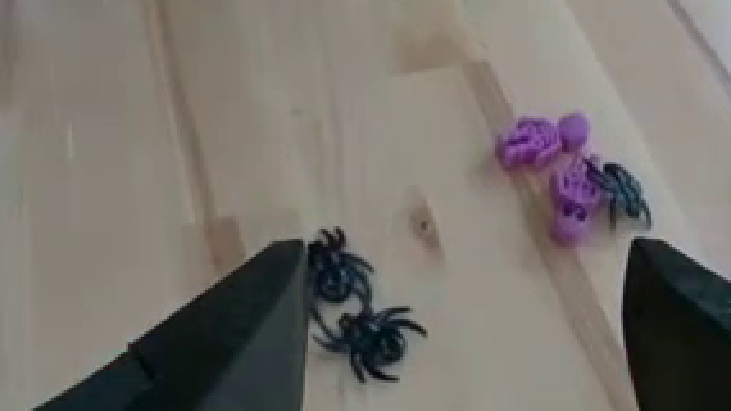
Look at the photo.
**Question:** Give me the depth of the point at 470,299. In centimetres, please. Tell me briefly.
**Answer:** Maybe 27.2 centimeters.

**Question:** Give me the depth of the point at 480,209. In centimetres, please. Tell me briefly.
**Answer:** Maybe 28.9 centimeters.

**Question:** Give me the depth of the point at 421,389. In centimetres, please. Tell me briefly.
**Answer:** Maybe 25.5 centimeters.

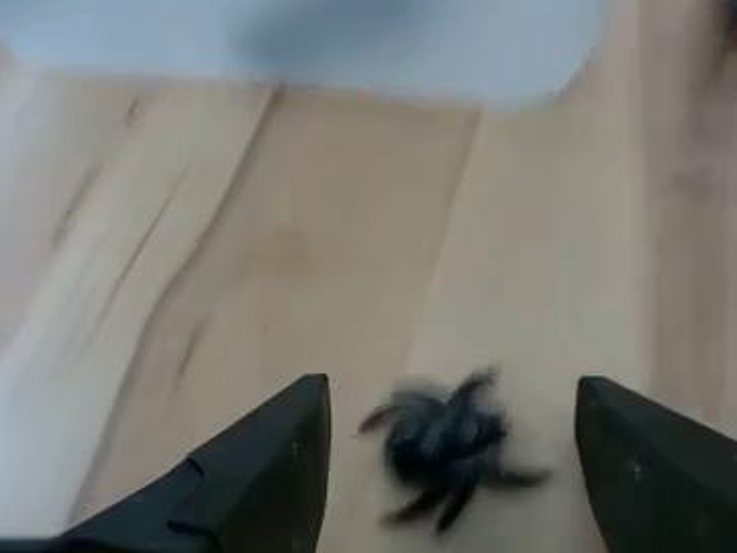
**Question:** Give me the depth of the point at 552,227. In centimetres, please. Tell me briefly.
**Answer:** Maybe 13.5 centimeters.

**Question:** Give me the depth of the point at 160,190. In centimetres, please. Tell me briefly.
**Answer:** Maybe 16.2 centimeters.

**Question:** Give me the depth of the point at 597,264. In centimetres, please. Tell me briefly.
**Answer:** Maybe 12.8 centimeters.

